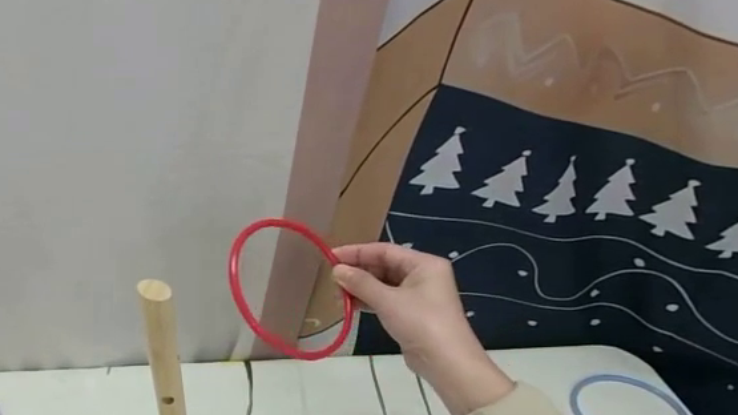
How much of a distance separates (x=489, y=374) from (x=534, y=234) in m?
0.321

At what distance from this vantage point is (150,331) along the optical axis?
352 millimetres

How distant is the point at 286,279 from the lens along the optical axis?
612 mm

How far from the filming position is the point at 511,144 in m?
0.615

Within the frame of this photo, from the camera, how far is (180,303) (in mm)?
613

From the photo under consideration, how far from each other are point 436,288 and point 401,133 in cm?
20.5

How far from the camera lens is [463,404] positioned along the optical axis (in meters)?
0.388

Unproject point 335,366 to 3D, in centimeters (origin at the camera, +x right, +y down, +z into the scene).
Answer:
(-3.5, 19.1, 67.1)

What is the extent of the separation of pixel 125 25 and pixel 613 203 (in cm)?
48.6

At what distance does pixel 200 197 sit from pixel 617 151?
387 millimetres

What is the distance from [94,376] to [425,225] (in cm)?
38.6

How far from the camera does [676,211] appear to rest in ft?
2.154

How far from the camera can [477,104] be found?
59.0 cm

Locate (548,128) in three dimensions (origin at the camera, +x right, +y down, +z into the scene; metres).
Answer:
(0.154, -0.074, 0.612)

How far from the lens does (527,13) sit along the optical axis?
539mm

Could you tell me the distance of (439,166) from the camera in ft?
2.029

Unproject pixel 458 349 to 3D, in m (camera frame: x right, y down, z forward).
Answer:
(0.054, 0.096, 0.391)
